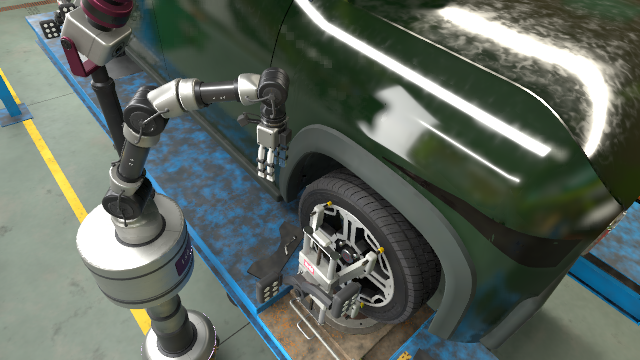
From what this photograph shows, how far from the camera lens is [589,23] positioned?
1.056 metres

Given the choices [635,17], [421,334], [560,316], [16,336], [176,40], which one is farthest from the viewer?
[560,316]

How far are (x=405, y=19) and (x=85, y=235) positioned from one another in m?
1.199

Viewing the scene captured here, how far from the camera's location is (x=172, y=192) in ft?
6.316

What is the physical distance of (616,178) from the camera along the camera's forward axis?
78.7cm

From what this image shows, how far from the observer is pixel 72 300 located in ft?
7.978

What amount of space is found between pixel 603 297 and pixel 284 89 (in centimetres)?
204.5

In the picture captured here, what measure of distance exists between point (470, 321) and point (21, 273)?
2.805 meters

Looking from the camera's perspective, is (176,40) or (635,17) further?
(176,40)

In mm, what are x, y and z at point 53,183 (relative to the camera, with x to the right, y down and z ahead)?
(-2163, 28, 3097)

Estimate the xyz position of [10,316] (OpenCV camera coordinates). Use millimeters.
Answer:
(-1887, 832, 2326)

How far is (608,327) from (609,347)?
156 mm

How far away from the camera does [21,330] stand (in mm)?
2275

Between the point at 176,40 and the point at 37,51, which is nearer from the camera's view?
the point at 176,40

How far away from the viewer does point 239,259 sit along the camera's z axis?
66.39 inches

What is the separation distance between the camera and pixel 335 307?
3.720 feet

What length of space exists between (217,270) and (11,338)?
144.8 cm

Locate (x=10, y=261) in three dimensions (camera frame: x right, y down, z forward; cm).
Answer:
(-209.4, 55.1, 258.1)

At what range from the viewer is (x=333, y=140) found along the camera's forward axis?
116.0cm

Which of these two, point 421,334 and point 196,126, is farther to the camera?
point 196,126

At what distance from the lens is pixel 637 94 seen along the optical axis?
2.931ft

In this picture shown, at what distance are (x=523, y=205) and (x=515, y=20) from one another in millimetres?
542

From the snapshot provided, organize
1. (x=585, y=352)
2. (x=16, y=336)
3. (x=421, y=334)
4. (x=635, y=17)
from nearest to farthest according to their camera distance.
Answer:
(x=635, y=17)
(x=421, y=334)
(x=16, y=336)
(x=585, y=352)
